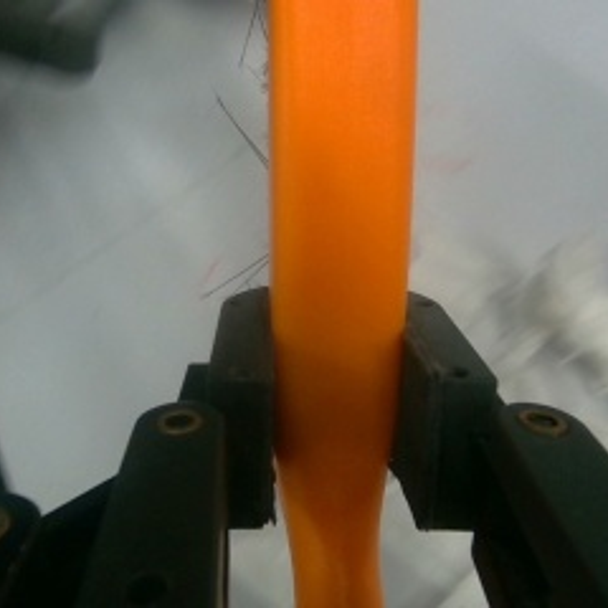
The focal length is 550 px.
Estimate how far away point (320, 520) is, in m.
0.095
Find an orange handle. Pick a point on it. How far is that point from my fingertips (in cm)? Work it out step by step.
Where the fingertips would meet: at (320, 345), depth ≈ 11.2 cm
Orange handle: at (343, 41), depth ≈ 7.8 cm
Forward = object depth - fingertip depth = 7.8 - 11.2 = -3.4 cm
Right of the fingertips ≈ 0.0 cm
Down from the fingertips ≈ -4.6 cm
Total distance = √(forward² + right² + down²) = √((-3.4)² + 0.0² + (-4.6)²) = 5.7 cm
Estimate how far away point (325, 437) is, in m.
0.091
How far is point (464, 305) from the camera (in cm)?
19.5
